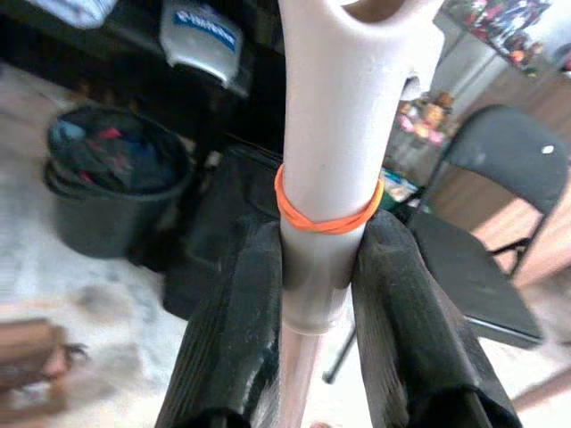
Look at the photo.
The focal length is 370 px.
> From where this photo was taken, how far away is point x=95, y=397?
72.8 centimeters.
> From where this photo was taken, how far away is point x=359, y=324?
8.3 centimeters.
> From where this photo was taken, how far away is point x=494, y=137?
93.2 centimeters.
